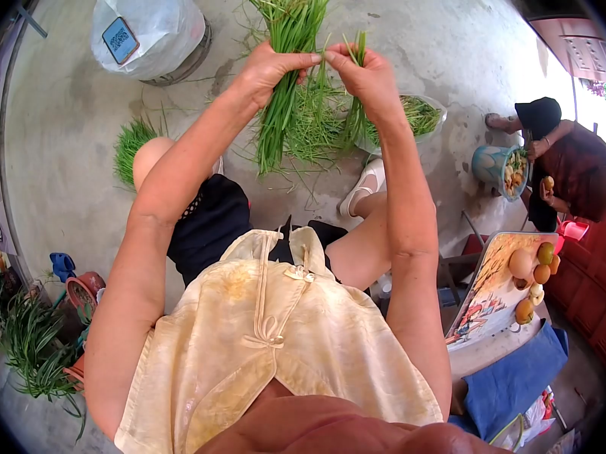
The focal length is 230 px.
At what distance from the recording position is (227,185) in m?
0.526

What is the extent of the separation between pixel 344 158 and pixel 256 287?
642mm

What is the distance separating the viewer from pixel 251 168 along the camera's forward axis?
77.4cm

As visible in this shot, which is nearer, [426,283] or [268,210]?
[426,283]

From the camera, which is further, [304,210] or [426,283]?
[304,210]

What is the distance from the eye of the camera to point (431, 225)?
31.4cm

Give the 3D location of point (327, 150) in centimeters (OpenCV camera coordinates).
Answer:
(8.5, -26.6, 78.5)

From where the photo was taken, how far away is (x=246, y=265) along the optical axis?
12.23 inches

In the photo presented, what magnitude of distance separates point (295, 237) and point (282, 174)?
12.61 inches

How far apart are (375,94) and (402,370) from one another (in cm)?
30.8

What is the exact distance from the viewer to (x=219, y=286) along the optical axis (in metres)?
0.243

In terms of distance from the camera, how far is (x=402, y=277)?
31.7 cm

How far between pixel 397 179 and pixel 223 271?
0.262 m

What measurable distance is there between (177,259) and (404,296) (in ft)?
1.331

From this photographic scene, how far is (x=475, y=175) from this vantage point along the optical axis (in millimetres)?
868

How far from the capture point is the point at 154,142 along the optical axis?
0.294 metres

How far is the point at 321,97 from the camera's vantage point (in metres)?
0.710

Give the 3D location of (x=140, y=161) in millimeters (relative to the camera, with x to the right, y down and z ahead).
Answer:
(-254, -102, 289)

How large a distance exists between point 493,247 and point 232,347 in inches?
21.36

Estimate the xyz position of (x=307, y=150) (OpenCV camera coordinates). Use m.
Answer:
(0.015, -0.262, 0.775)
